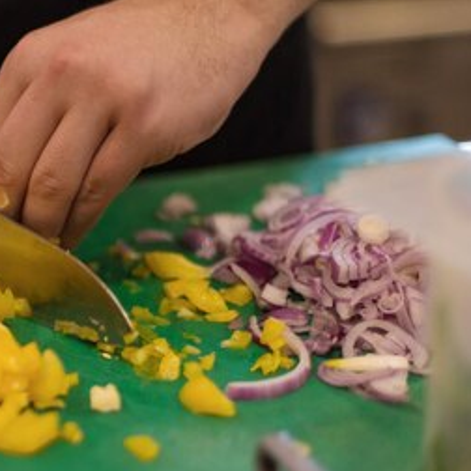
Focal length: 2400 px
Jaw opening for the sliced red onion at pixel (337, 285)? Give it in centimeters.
12.0 centimeters.
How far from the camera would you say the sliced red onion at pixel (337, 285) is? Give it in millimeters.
1306 millimeters.
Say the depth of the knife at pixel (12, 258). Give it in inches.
51.7 inches.
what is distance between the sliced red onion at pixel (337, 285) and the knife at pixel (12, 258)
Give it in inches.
7.0 inches.
